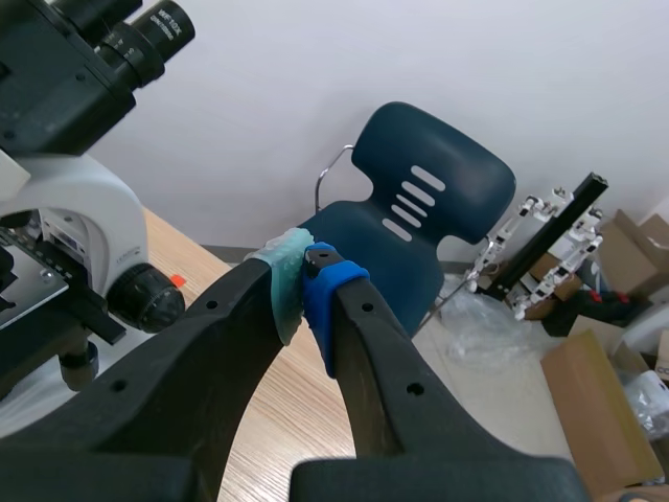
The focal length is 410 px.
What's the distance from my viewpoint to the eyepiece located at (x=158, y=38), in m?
0.246 m
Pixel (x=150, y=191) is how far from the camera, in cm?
126.9 cm
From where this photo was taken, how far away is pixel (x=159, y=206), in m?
1.320 m
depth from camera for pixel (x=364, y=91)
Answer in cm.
117.4 cm
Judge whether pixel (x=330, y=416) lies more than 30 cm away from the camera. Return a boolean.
true
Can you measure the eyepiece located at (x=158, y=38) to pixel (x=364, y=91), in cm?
99.9 cm
